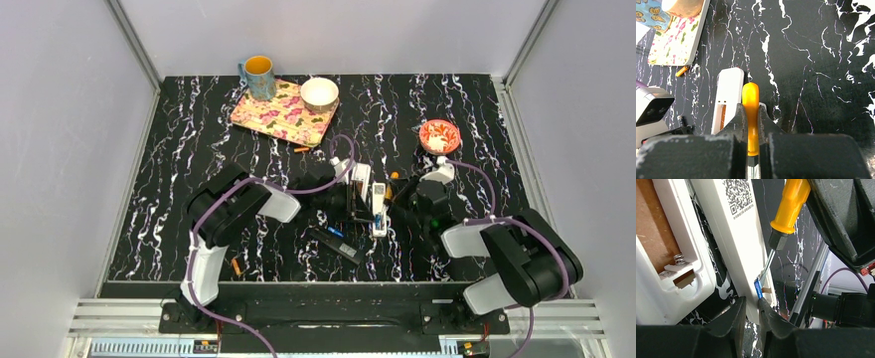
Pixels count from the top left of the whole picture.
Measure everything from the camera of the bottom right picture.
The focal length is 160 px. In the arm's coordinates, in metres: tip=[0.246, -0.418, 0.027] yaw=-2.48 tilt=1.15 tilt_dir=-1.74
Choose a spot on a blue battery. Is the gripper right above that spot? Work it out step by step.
Blue battery: at (757, 289)
Spot straight below the gripper: (751, 300)
Offset right in the image ≈ -0.004 m
Offset up in the image ≈ 0.013 m
Image right, in the arm's axes = (cos(yaw), sin(yaw)) = (cos(-2.48), sin(-2.48)) = (-0.789, -0.614)
Image up, in the arm's axes = (-sin(yaw), cos(yaw)) = (0.614, -0.789)
Move = offset right * image right + offset up * image up = -0.004 * (-0.789, -0.614) + 0.013 * (0.614, -0.789) = (0.011, -0.008) m
Goal = tip + move = (0.246, -0.418) + (0.011, -0.008) = (0.257, -0.426) m
Length of the move = sqrt(0.011^2 + (-0.008)^2) = 0.014 m
Lined up (within 0.02 m)? 0.014 < 0.02, so yes
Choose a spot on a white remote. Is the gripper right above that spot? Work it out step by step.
White remote: at (732, 229)
Spot straight below the gripper: (751, 300)
Offset right in the image ≈ -0.037 m
Offset up in the image ≈ 0.059 m
Image right, in the arm's axes = (cos(yaw), sin(yaw)) = (cos(-2.48), sin(-2.48)) = (-0.789, -0.614)
Image up, in the arm's axes = (-sin(yaw), cos(yaw)) = (0.614, -0.789)
Move = offset right * image right + offset up * image up = -0.037 * (-0.789, -0.614) + 0.059 * (0.614, -0.789) = (0.065, -0.024) m
Goal = tip + move = (0.246, -0.418) + (0.065, -0.024) = (0.311, -0.442) m
Length of the move = sqrt(0.065^2 + (-0.024)^2) = 0.069 m
Lined up (within 0.02 m)? 0.069 >= 0.02, so no
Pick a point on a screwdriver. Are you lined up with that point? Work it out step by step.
Screwdriver: at (790, 204)
Spot straight below the gripper: (751, 300)
Offset right in the image ≈ -0.011 m (as if seen from straight overhead; perspective puts the point's pixel right of the landing spot)
Offset up in the image ≈ 0.077 m
Image right, in the arm's axes = (cos(yaw), sin(yaw)) = (cos(-2.48), sin(-2.48)) = (-0.789, -0.614)
Image up, in the arm's axes = (-sin(yaw), cos(yaw)) = (0.614, -0.789)
Move = offset right * image right + offset up * image up = -0.011 * (-0.789, -0.614) + 0.077 * (0.614, -0.789) = (0.056, -0.054) m
Goal = tip + move = (0.246, -0.418) + (0.056, -0.054) = (0.302, -0.472) m
Length of the move = sqrt(0.056^2 + (-0.054)^2) = 0.078 m
Lined up (within 0.02 m)? 0.078 >= 0.02, so no
